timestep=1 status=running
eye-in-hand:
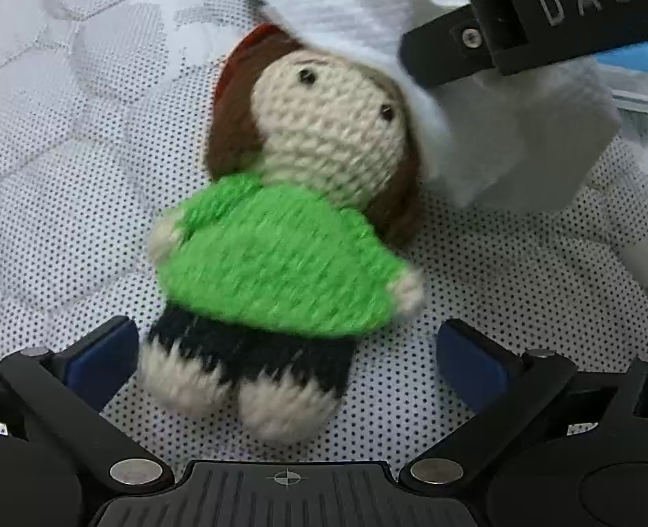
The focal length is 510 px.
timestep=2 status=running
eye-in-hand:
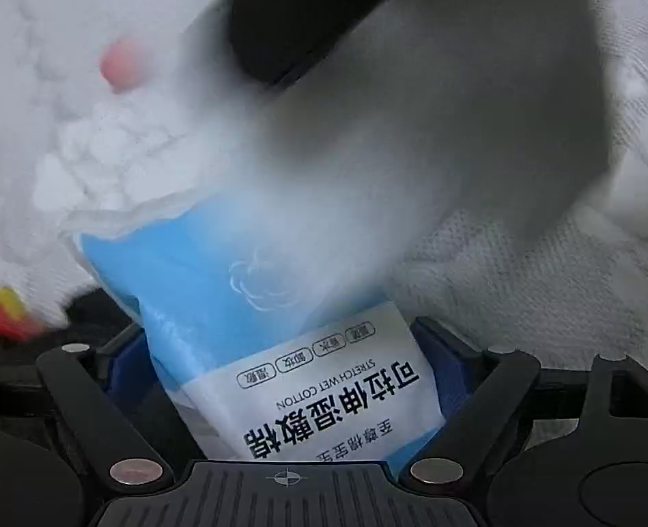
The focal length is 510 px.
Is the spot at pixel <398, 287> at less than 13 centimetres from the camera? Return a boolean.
False
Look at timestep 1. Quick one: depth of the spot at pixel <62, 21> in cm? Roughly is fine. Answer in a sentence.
It's 22 centimetres away.
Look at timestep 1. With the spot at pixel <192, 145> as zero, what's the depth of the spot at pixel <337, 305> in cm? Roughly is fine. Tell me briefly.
Around -7 centimetres, I think.
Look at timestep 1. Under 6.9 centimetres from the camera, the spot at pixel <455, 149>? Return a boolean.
False
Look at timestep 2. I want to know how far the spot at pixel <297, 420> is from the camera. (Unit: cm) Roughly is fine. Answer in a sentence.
It's about 11 centimetres away.
